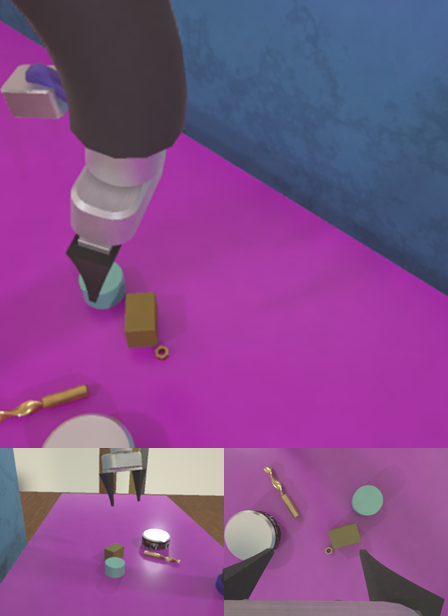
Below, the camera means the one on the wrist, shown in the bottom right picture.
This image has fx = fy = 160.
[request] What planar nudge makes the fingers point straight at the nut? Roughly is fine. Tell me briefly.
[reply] 0 cm right and 6 cm down, then it's aligned.
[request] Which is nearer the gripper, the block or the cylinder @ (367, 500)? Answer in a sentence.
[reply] It would be the block.
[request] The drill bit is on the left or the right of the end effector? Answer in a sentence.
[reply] The answer is left.
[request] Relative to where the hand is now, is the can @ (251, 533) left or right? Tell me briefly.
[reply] My answer: left.
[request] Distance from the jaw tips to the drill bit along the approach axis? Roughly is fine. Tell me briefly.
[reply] Approximately 15 cm.
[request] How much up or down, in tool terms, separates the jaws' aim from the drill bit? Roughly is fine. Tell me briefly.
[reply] Around 3 cm up, I think.
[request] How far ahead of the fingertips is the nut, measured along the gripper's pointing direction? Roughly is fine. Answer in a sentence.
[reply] It's 13 cm.
